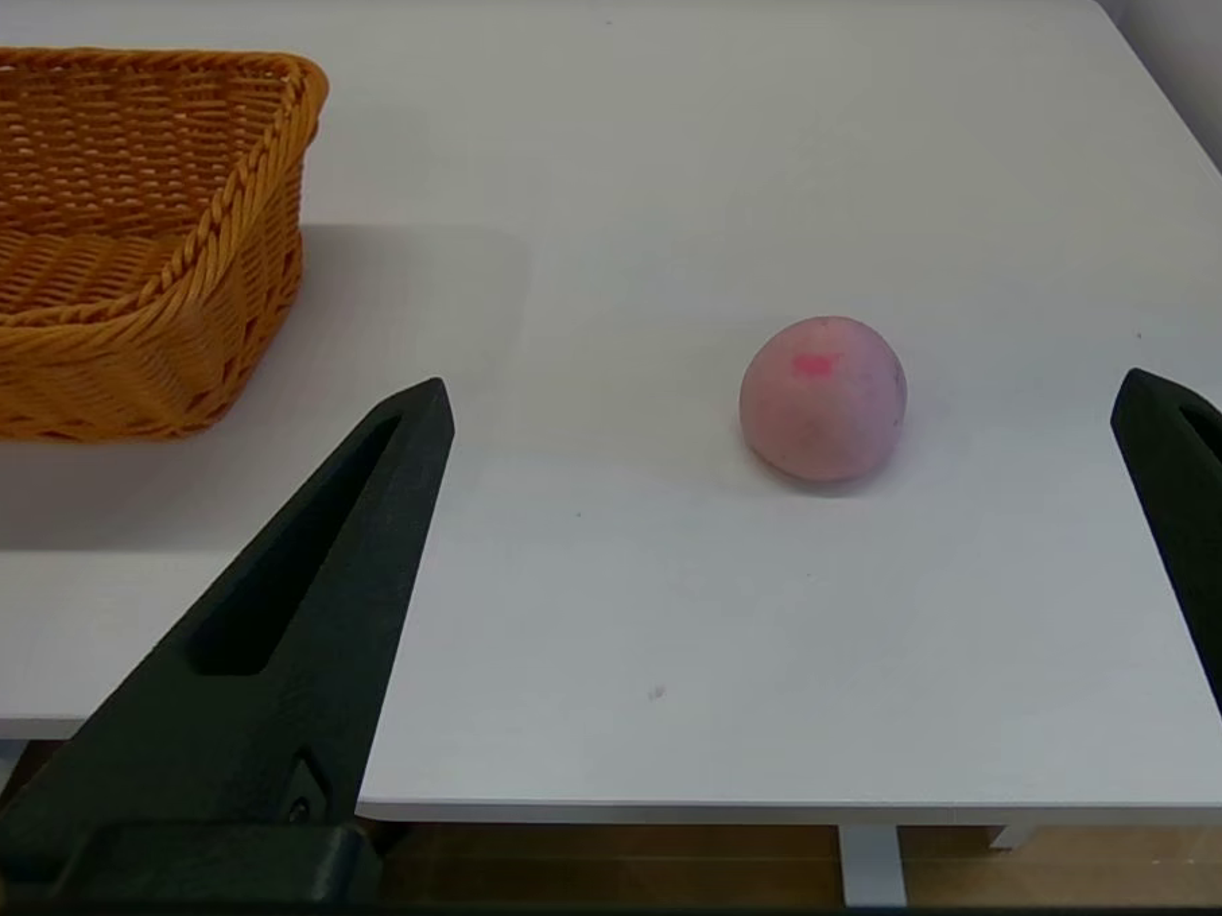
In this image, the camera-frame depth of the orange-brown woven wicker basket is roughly 40.2 cm.
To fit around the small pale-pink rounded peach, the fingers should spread 5.7 cm.
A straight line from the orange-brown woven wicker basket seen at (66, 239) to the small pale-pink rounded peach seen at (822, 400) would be 36.5 cm long.
